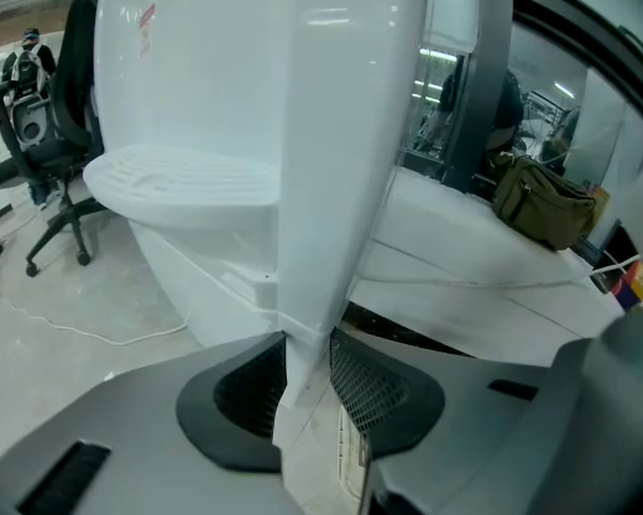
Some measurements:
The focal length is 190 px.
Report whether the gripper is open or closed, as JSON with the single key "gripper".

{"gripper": "open"}

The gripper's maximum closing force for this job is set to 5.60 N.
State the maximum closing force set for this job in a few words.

5.60 N maximum

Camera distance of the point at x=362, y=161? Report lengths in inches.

1.8 in

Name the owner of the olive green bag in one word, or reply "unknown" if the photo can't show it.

Unknown

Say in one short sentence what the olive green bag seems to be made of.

It seems to be made of fabric.

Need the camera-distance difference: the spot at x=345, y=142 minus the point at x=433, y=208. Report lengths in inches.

-10.2 in

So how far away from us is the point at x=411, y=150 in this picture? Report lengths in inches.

19.1 in

